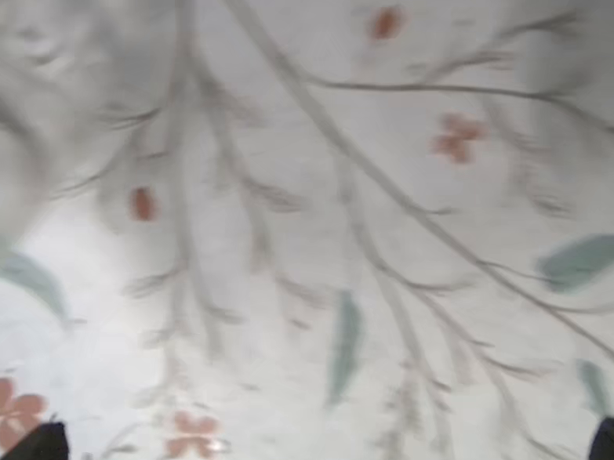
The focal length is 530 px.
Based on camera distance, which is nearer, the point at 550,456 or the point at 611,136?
the point at 611,136

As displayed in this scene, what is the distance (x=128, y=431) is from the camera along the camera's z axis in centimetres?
15.1

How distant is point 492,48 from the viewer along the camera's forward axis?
124 mm

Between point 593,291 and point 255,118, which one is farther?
point 593,291

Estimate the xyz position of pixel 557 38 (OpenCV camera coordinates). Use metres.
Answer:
(0.063, -0.045, 0.125)

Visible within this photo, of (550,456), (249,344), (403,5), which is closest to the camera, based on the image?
(403,5)

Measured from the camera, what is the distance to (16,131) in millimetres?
122

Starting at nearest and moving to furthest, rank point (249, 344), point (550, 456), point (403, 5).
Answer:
1. point (403, 5)
2. point (249, 344)
3. point (550, 456)

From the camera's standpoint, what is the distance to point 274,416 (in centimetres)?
15.3

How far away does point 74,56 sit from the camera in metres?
0.118

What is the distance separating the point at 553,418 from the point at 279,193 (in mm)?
104

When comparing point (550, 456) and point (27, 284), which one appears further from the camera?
point (550, 456)

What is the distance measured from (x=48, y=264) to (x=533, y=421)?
140 millimetres

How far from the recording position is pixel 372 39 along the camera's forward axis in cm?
12.1

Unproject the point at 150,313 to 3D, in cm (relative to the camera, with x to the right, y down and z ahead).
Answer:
(-4.0, 1.9, 14.0)

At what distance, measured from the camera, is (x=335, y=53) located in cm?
12.2

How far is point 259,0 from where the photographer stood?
0.382 ft

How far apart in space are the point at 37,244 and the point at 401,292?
9.2 centimetres

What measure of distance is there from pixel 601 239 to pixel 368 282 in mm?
66

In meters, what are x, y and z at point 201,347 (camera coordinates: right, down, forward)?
(-0.027, 0.028, 0.145)

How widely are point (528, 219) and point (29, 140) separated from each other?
12.6 cm

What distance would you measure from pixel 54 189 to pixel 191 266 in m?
0.037

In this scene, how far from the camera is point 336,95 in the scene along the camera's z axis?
12.5 centimetres
